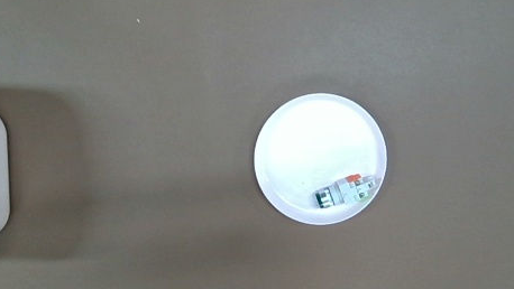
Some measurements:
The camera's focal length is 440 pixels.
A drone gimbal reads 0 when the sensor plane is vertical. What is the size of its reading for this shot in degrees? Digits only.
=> 83
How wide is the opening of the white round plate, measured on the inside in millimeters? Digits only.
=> 170
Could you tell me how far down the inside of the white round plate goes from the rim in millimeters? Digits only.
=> 14
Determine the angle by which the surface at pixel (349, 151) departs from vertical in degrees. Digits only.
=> 89
